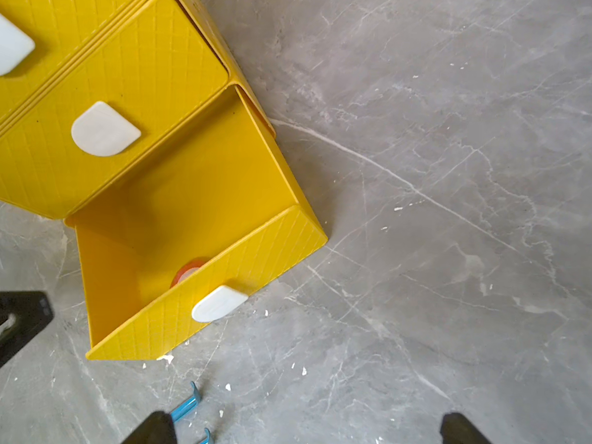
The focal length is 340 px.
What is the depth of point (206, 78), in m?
0.25
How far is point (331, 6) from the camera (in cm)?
35.8
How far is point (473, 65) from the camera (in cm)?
27.2
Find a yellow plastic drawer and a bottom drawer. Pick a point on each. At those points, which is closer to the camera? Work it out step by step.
Yellow plastic drawer: pixel (153, 73), depth ≈ 23.1 cm
Bottom drawer: pixel (210, 201), depth ≈ 32.7 cm
Depths: 23.1 < 32.7
Closer: yellow plastic drawer
